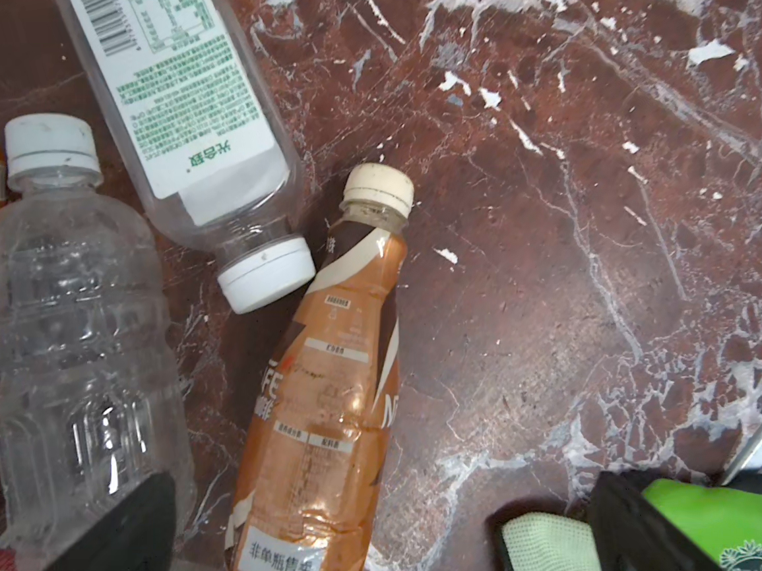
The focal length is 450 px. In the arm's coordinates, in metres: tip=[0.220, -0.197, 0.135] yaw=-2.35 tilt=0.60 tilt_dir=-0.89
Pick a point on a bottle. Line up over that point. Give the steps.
Bottle: pixel (154, 30)
Spot straight below the gripper: (363, 419)
Gap right in the image ≈ -0.087 m
Gap up in the image ≈ 0.147 m
Image right, in the arm's axes = (cos(yaw), sin(yaw)) = (cos(-2.35), sin(-2.35)) = (-0.703, -0.711)
Image up, in the arm's axes = (-sin(yaw), cos(yaw)) = (0.711, -0.703)
Move = gap right * image right + gap up * image up = -0.087 * (-0.703, -0.711) + 0.147 * (0.711, -0.703) = (0.166, -0.041) m
New position = tip + move = (0.220, -0.197) + (0.166, -0.041) = (0.386, -0.238) m
Length of the move = sqrt(0.166^2 + (-0.041)^2) = 0.171 m
Lined up before the move (within 0.02 m)? 0.171 >= 0.02, so no
